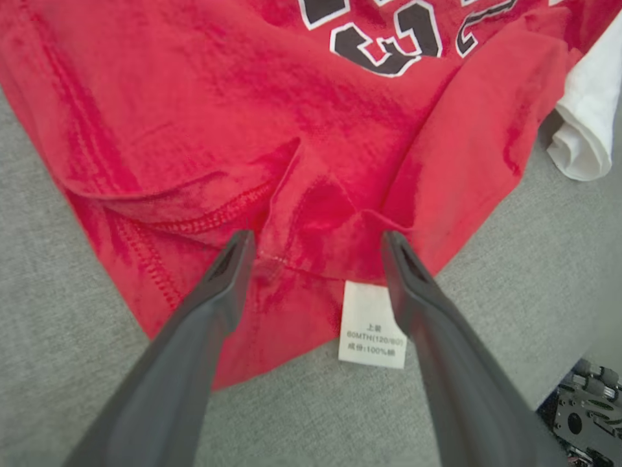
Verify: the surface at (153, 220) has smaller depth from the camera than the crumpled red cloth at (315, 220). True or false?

true

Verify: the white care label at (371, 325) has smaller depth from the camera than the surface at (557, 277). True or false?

true

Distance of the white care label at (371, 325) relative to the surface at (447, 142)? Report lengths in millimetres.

The surface at (447, 142) and the white care label at (371, 325) are 90 millimetres apart.

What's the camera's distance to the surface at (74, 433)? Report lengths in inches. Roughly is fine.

Along the camera's viewing axis, the surface at (74, 433) is 4 inches out.

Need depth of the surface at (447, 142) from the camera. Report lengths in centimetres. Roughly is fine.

The estimated depth of the surface at (447, 142) from the camera is 14 centimetres.

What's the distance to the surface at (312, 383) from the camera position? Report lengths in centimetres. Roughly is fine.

The distance from the camera to the surface at (312, 383) is 13 centimetres.

